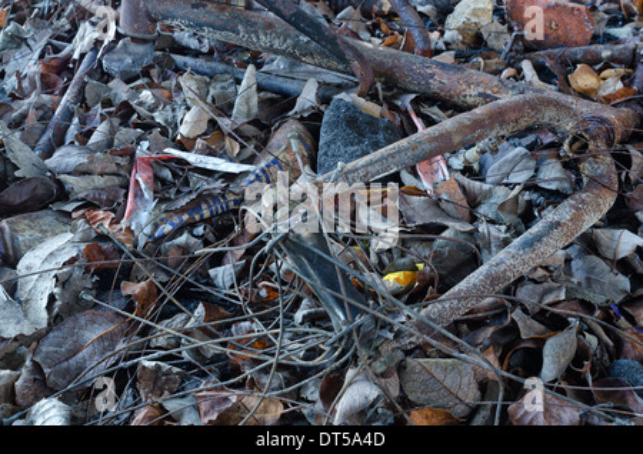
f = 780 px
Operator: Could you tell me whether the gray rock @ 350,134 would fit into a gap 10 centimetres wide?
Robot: yes
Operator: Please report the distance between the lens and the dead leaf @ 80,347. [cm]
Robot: around 63 centimetres
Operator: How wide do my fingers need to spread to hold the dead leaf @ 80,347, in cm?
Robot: around 5 centimetres
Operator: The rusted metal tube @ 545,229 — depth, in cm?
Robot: around 62 centimetres
